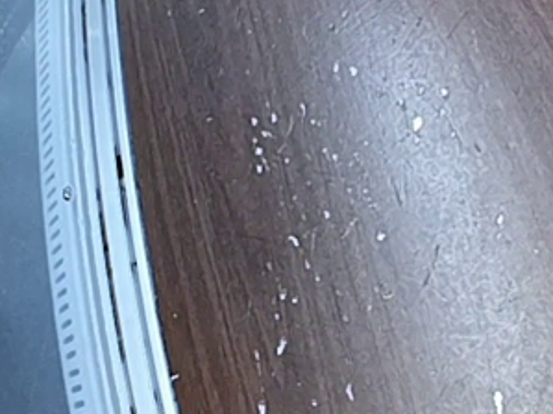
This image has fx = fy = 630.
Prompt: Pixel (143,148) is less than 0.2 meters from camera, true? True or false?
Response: false

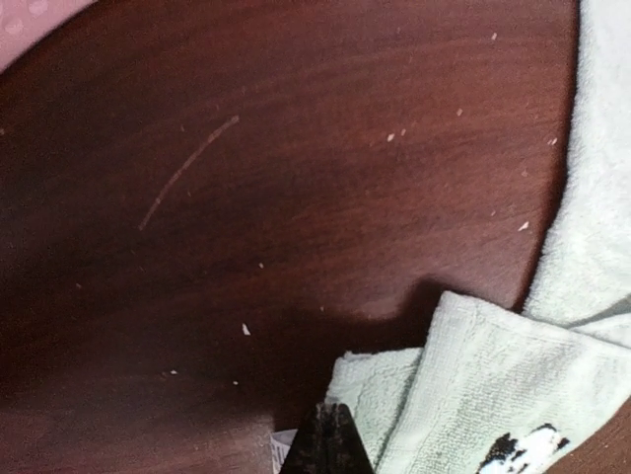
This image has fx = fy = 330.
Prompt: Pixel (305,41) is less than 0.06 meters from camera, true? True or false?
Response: false

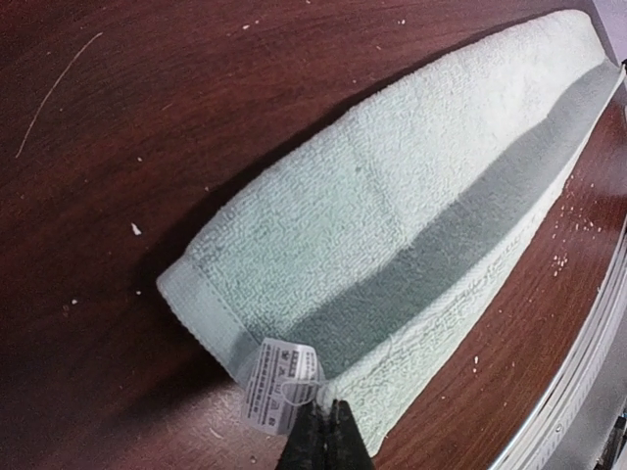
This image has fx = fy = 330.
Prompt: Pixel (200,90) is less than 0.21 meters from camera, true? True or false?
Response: true

